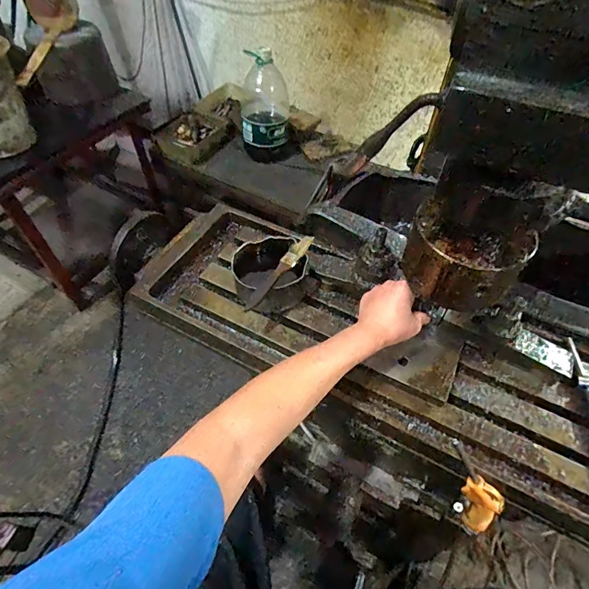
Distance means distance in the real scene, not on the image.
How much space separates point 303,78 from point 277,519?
65.85 inches

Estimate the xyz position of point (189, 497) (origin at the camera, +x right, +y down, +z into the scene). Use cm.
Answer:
(-7.1, 13.8, 26.6)

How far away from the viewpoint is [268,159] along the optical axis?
150.6cm

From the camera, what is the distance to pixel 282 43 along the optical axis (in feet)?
5.277

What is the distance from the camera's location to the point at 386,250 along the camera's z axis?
515 mm

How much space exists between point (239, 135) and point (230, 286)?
3.813ft

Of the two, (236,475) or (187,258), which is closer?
(236,475)

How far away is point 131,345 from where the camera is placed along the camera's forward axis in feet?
4.927

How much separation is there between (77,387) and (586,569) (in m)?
1.713

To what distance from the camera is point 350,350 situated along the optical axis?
1.413 feet

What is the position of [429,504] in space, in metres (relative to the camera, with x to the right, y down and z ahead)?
(0.200, 0.312, 0.581)

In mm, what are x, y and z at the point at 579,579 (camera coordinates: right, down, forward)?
(794, 792, 1089)

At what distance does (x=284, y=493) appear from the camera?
2.101 feet

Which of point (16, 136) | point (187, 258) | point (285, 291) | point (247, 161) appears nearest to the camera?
point (285, 291)

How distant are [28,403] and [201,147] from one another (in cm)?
114.7

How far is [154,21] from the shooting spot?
178.9 centimetres

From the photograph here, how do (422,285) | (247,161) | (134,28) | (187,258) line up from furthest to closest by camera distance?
(134,28), (247,161), (187,258), (422,285)

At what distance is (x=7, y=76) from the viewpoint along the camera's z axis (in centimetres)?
104.8

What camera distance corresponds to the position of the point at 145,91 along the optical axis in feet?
6.504

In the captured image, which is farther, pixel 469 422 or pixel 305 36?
pixel 305 36

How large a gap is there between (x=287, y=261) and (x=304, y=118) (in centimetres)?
119.2

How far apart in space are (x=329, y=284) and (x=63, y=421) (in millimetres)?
1239
